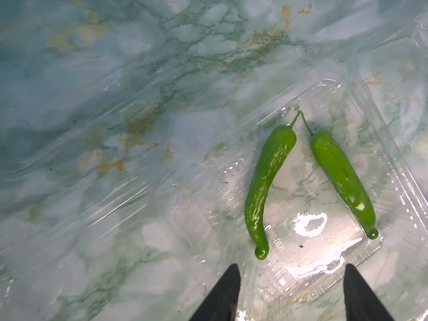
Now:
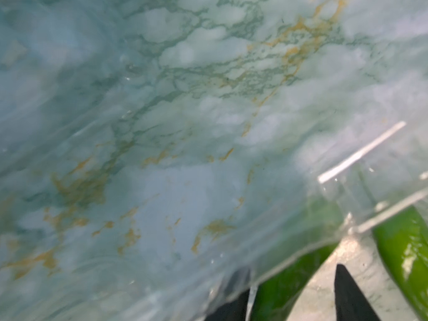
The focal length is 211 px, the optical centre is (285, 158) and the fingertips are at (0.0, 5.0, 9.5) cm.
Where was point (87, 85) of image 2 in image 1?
[148, 64]
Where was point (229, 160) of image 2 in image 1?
[226, 108]
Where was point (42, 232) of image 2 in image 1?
[117, 148]
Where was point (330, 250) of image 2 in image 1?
[287, 152]
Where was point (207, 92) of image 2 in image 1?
[214, 69]
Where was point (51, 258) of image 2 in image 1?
[121, 164]
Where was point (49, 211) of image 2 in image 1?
[121, 136]
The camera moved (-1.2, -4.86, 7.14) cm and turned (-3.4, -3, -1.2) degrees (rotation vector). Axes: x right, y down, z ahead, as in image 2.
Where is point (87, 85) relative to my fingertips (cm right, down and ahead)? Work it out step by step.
In image 1: (148, 64)
Lens distortion: small
With the camera's turn undone = (148, 64) rotated by (3.4, 3, 1.2) degrees = (162, 49)
Disparity in x = 162 - 87 = 75 px
Pixels from centre = 162 - 285 = -123 px
Depth = (focal length × move right - pixels from centre × move ahead) / disparity = (211 × (-1.2) - (-123) × 7.14) / 75 = (-253.2 - (-878.22)) / 75 = 625.02 / 75 = 8.3 cm
Right of the camera ≈ -7.9 cm
Down from the camera ≈ -2.7 cm
Offset = (right, down, depth) - fingertips = (-7.9, -2.7, 8.3) - (0.0, 5.0, 9.5) = (-7.9, -7.7, -1.2) cm
Between the fingers? no
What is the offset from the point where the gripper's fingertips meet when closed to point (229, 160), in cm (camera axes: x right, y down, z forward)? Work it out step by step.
In image 1: (226, 108)
Lens distortion: small, but non-square pixels can throw off triangulation
Depth ≈ 9.5 cm
Right of the camera = (x - centre x) × depth / focal length = (229 - 285) × 9.5 / 211 = -2.5 cm
Down from the camera = (y - centre y) × depth / focal length = (160 - 158) × 9.5 / 211 = 0.1 cm
Offset = (right, down, depth) - fingertips = (-2.5, 0.1, 9.5) - (0.0, 5.0, 9.5) = (-2.5, -4.9, 0.0) cm
Between the fingers? no
